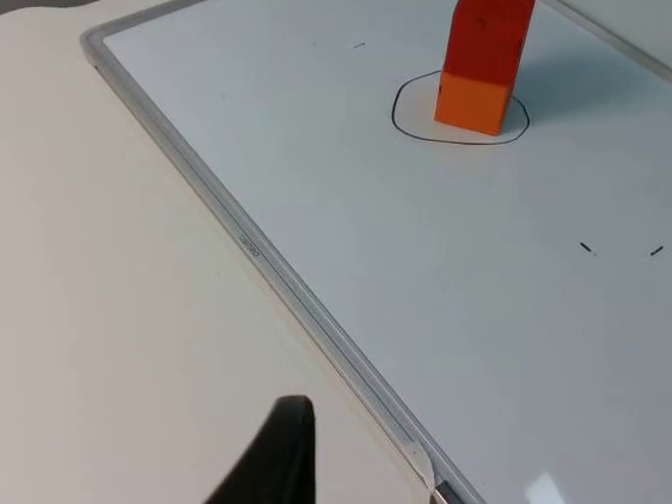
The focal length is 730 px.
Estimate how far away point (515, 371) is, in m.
0.435
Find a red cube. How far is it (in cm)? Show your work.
Location: (489, 30)
Edge pixels: (447, 45), (517, 63)
Size in pixels = sqrt((517 - 447)**2 + (63 - 45)**2) = 72 px
Physical size ~ 5.1 cm
Depth = focal length * physical size / size in pixels = 730 * 5.1 / 72 = 51.7 cm
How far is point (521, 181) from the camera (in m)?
0.537
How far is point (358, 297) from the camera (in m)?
0.469
